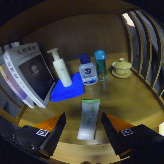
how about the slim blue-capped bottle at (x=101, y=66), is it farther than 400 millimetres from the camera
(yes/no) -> no
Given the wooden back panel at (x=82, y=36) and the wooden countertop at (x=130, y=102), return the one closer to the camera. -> The wooden countertop is closer to the camera.
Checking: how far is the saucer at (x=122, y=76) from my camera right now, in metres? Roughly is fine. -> Looks like 0.27 metres.
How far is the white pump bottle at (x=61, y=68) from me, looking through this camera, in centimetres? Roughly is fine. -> It's 26 centimetres away.
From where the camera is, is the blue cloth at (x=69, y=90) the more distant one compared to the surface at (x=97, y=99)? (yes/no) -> yes
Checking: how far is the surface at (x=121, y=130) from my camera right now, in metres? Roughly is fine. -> Close to 0.07 metres.
